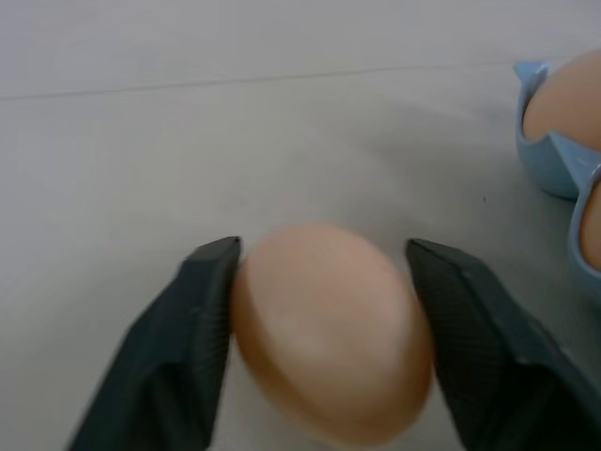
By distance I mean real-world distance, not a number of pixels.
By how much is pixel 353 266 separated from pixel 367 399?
0.03 m

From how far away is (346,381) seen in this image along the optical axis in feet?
0.22

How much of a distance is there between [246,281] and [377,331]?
30 mm

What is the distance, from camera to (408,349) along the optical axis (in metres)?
0.07

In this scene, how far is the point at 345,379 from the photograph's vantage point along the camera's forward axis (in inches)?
2.67

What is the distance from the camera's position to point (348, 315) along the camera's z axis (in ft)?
0.23

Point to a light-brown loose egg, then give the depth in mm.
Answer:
(329, 329), 70 mm

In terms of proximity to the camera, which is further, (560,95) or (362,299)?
(560,95)

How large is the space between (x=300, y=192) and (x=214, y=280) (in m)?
0.07

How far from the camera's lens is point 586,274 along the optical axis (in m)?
0.09

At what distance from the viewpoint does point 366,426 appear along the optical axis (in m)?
0.07

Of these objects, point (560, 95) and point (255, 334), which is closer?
point (255, 334)

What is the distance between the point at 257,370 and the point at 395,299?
0.106ft

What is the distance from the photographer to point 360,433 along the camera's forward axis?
69 mm

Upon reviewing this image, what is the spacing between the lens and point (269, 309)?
0.247ft

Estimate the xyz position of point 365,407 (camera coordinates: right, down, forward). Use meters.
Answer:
(0.012, 0.033, 0.067)

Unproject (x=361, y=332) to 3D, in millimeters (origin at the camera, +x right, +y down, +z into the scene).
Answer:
(12, 20, 70)

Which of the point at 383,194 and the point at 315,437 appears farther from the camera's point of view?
the point at 383,194
